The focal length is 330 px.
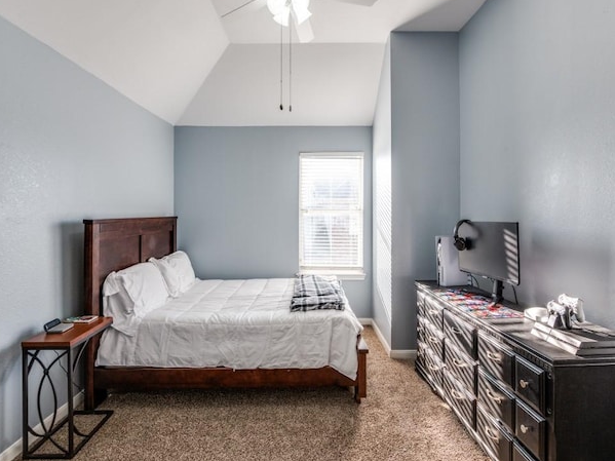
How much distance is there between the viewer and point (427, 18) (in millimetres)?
3034

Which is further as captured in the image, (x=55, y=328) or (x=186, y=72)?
(x=186, y=72)

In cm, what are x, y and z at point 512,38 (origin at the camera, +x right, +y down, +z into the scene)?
(153, -143, 248)

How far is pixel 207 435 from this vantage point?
2.18 m

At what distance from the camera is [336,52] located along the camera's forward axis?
3.53m

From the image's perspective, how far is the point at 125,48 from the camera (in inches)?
103

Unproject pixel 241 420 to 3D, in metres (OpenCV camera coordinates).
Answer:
(-0.46, 1.31, 2.33)

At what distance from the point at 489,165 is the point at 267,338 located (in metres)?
2.28

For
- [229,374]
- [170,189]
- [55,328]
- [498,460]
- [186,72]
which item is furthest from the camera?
[170,189]

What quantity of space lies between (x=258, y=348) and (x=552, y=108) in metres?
2.55

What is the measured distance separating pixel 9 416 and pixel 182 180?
9.62 ft

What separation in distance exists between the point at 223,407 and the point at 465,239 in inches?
89.9

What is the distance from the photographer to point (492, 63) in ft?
8.99

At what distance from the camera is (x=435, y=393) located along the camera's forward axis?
2651 millimetres

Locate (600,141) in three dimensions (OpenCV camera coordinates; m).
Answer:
(1.52, -0.47, 1.74)

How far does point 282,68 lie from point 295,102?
1.41 ft

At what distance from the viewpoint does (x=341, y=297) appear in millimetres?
2870

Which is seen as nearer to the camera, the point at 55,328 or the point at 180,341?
the point at 55,328

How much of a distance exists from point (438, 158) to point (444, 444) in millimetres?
2383

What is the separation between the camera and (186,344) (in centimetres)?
251

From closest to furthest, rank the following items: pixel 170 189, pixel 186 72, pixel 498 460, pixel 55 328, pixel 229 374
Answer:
pixel 498 460 < pixel 55 328 < pixel 229 374 < pixel 186 72 < pixel 170 189

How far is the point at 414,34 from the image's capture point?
10.7 feet

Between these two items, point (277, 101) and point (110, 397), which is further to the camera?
point (277, 101)
